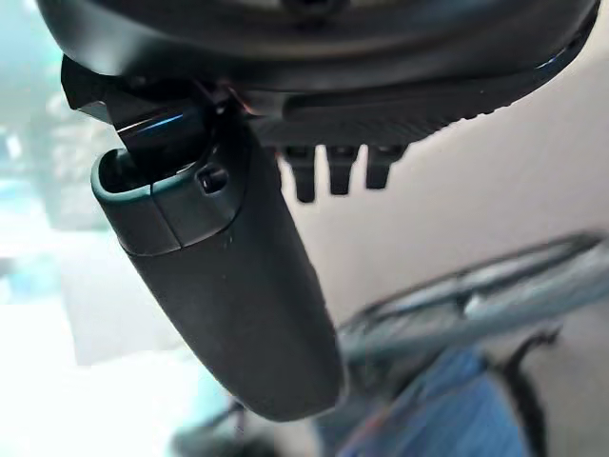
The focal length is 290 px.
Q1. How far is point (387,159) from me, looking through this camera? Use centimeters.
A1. 15 centimeters from the camera.

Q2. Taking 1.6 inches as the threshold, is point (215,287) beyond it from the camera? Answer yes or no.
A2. Yes

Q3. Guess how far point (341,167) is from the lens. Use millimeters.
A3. I'd say 169 millimeters.

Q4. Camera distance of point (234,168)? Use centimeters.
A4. Depth: 6 centimeters.

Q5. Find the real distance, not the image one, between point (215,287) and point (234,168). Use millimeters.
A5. Somewhere around 26 millimeters.

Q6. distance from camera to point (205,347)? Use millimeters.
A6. Depth: 69 millimeters.

